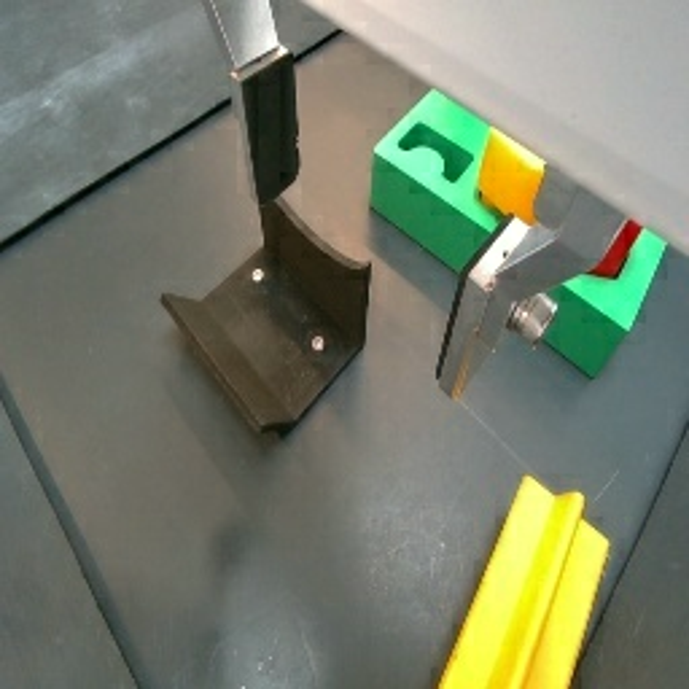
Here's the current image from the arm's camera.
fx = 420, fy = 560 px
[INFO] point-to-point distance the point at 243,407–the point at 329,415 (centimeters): 6.9
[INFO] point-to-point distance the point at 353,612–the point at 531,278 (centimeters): 21.1
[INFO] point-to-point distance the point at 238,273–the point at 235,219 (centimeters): 6.0
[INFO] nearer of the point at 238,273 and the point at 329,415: point at 329,415
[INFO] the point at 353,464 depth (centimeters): 30.1
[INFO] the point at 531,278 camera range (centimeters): 10.4
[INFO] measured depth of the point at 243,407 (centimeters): 28.0
